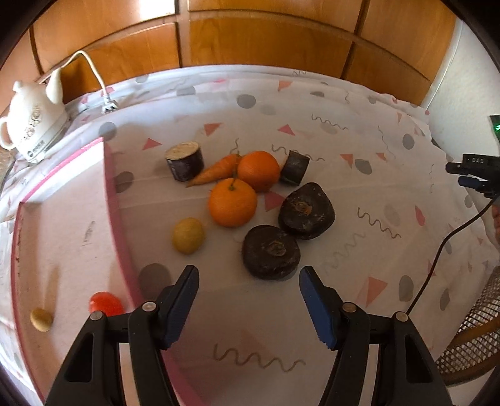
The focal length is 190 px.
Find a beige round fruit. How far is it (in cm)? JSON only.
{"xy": [188, 236], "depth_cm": 14.0}
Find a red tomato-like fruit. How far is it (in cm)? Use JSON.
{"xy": [105, 302], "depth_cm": 9.9}
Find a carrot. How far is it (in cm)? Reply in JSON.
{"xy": [222, 169], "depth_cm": 18.3}
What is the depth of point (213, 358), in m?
0.112
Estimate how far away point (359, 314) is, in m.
0.063
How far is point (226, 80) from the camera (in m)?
0.248
